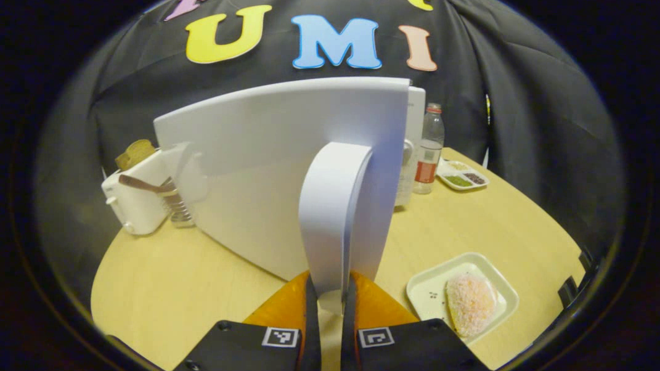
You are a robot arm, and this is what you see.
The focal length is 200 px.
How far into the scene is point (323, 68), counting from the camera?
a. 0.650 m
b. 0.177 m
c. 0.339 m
a. 0.650 m
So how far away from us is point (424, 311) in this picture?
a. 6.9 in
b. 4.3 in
a. 6.9 in
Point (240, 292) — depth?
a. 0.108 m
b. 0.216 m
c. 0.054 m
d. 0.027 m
b. 0.216 m
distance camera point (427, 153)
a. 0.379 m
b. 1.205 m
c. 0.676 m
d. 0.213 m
a. 0.379 m
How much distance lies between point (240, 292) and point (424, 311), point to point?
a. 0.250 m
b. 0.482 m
a. 0.250 m
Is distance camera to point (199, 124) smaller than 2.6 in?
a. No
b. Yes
a. No
